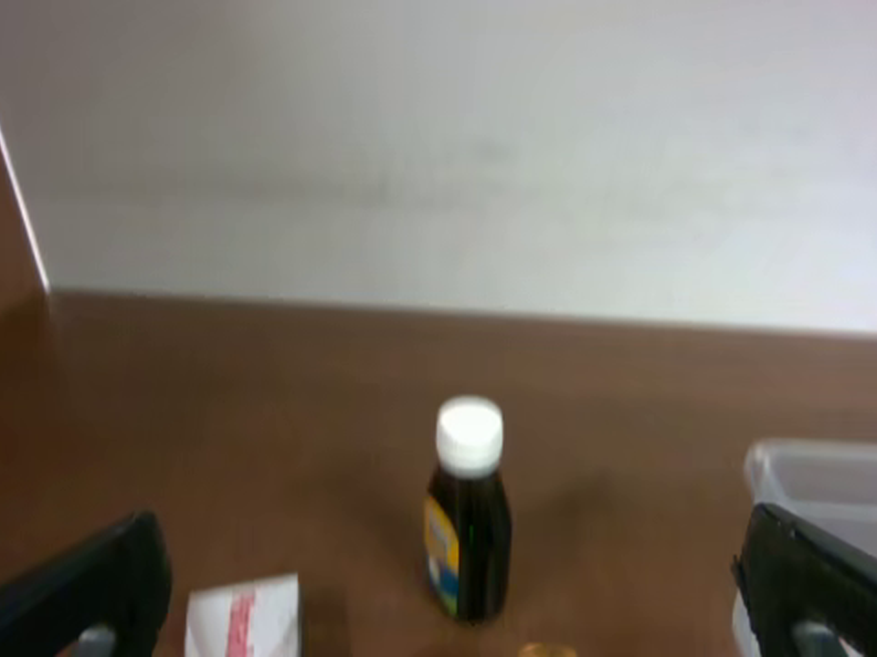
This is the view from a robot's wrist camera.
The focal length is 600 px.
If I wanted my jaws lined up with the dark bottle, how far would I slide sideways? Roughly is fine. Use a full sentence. Measured sideways from the fingers, the position of the dark bottle is 5 millimetres right.
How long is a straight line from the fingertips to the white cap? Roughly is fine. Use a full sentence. The distance separating the white cap from the fingertips is 176 millimetres.
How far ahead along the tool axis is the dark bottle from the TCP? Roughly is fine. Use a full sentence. The remaining forward travel before the fingers are even with the dark bottle is 133 millimetres.
